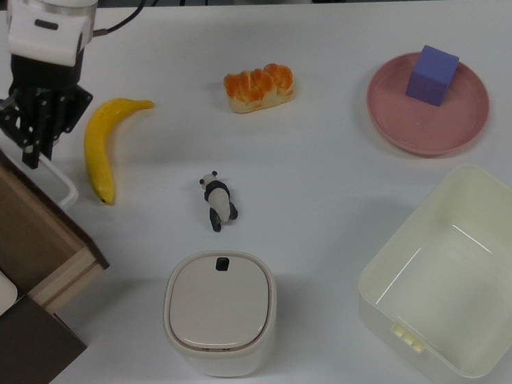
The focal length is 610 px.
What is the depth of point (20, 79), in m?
0.68
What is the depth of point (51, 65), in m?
0.67
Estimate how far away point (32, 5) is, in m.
0.62
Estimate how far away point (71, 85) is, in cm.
69.9
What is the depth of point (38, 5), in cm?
61.7
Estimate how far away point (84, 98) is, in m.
0.77
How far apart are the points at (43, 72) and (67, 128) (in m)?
0.11
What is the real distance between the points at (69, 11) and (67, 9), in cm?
0.3
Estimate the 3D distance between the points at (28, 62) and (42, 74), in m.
0.02
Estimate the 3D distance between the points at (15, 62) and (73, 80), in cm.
6.1
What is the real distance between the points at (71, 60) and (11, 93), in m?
0.12
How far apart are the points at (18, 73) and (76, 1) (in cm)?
11.2
